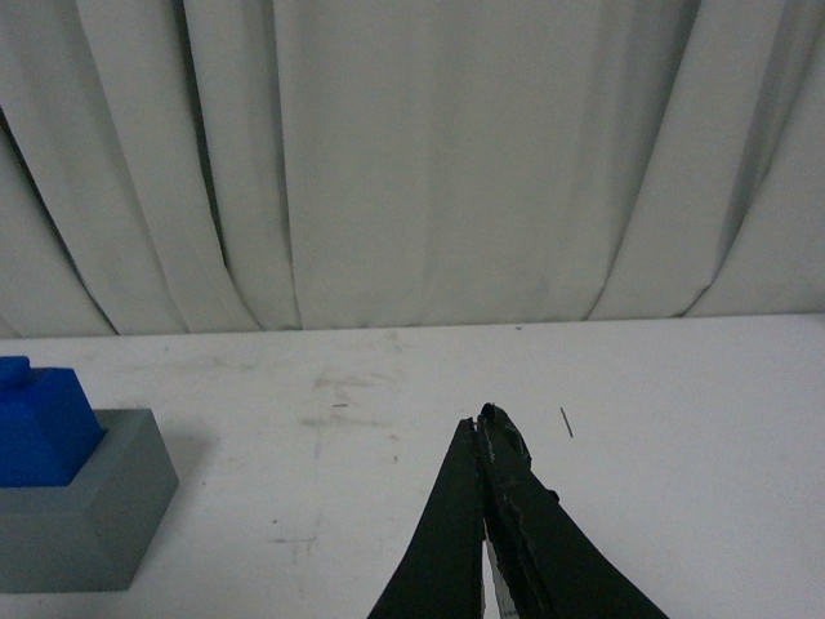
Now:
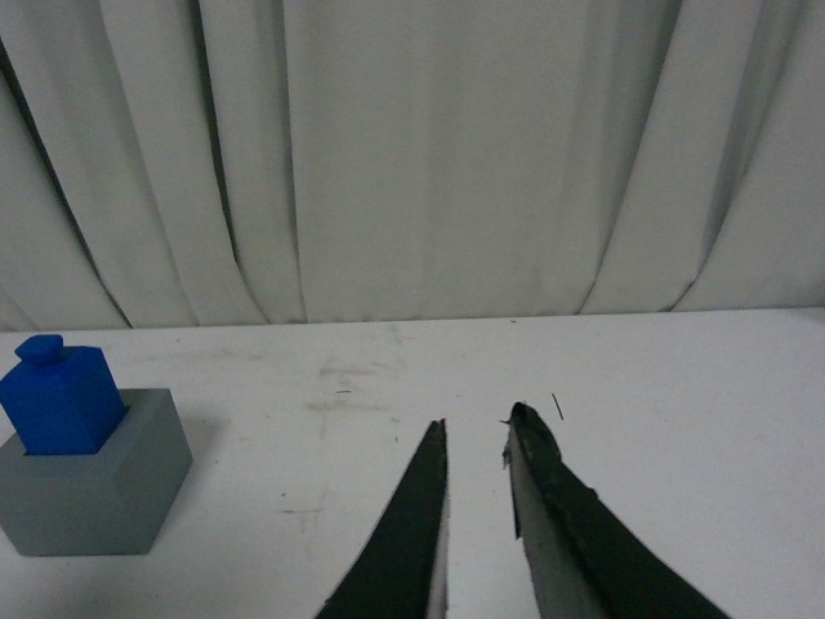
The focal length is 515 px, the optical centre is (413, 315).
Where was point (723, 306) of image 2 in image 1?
[738, 311]
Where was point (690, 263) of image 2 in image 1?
[705, 267]
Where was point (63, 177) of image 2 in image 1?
[39, 178]
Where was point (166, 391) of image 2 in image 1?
[148, 411]
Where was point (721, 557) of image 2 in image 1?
[748, 594]
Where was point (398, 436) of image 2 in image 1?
[398, 455]
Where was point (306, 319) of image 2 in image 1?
[301, 325]
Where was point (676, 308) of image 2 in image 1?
[688, 314]
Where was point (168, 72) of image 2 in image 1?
[148, 65]
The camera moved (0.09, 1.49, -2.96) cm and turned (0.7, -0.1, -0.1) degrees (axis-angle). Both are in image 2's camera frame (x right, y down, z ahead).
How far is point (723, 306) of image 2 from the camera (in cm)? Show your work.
Same point in image 1: (738, 311)
Lens distortion: small
Corrected for the turn = (738, 311) rotated by (-0.7, 0.1, 0.1) degrees = (739, 318)
Disparity in x = 739 - 723 = 16 px
Pixels from centre = 739 - 413 = 326 px
Depth = (focal length * move right - pixels from centre * move ahead) / disparity = (515 * 0.09 - 326 * (-2.96)) / 16 = (46.35 - (-964.96)) / 16 = 1011.31 / 16 = 63.2 cm
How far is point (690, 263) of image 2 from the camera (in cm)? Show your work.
Same point in image 1: (705, 267)
Lens distortion: small
Corrected for the turn = (705, 267) rotated by (-0.7, 0.1, 0.1) degrees = (706, 274)
Disparity in x = 706 - 690 = 16 px
Pixels from centre = 706 - 413 = 293 px
Depth = (focal length * move right - pixels from centre * move ahead) / disparity = (515 * 0.09 - 293 * (-2.96)) / 16 = (46.35 - (-867.28)) / 16 = 913.63 / 16 = 57.1 cm
